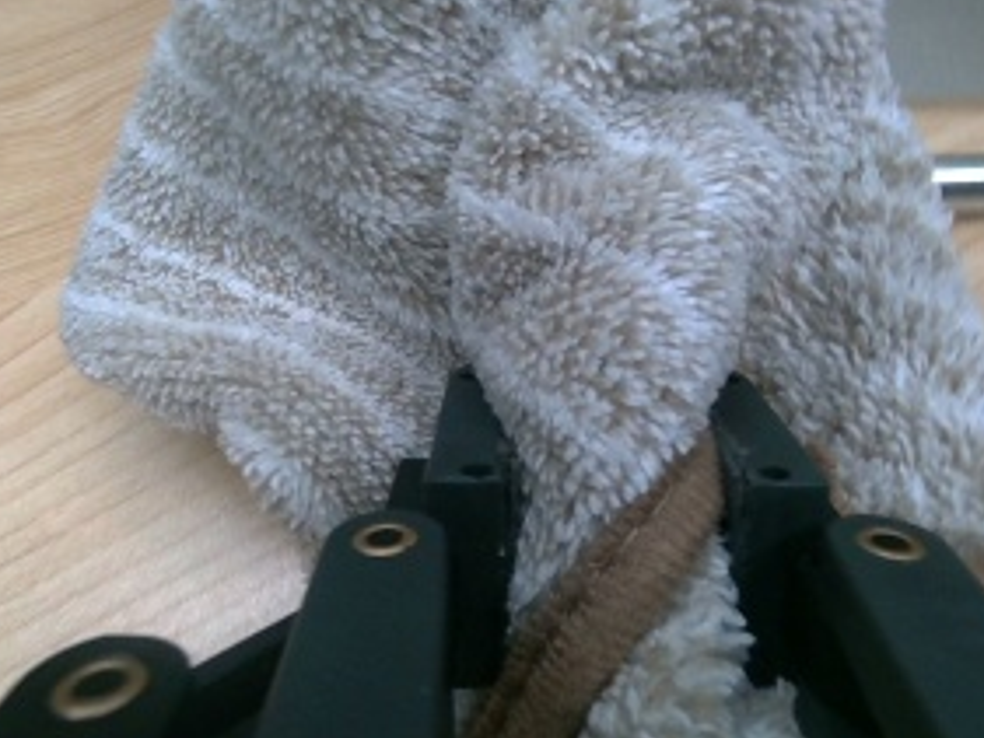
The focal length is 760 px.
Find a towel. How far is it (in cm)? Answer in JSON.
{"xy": [600, 257], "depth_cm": 8.5}
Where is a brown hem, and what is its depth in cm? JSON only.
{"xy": [600, 631], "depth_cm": 7.5}
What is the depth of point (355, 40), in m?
0.097
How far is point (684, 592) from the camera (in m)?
0.078
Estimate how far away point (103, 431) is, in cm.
12.6
